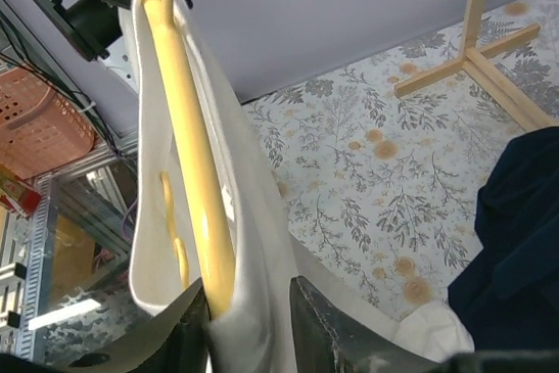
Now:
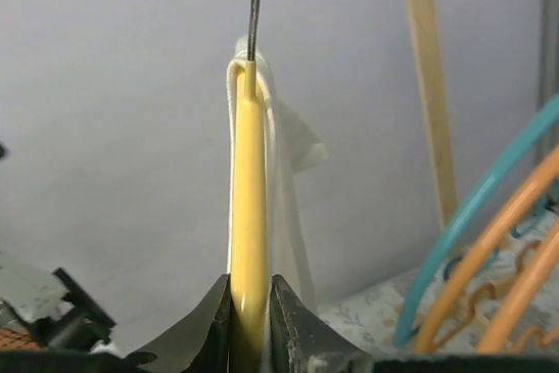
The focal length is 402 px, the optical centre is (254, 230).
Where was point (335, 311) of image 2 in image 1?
[341, 72]
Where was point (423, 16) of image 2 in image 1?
out of view
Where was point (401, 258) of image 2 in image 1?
[411, 25]
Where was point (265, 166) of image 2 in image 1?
moved
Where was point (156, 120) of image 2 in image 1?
out of view
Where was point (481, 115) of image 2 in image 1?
out of view
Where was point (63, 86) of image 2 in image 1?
out of view
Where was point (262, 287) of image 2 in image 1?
moved
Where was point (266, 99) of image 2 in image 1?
moved
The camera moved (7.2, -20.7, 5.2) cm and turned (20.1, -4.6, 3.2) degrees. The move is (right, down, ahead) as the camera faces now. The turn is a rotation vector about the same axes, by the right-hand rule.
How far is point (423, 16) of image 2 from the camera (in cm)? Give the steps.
In image 1: out of view, so can't triangulate
Estimated depth ≈ 41.3 cm
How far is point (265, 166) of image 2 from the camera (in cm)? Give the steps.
In image 1: it moved, so can't triangulate
Estimated depth ≈ 14.6 cm
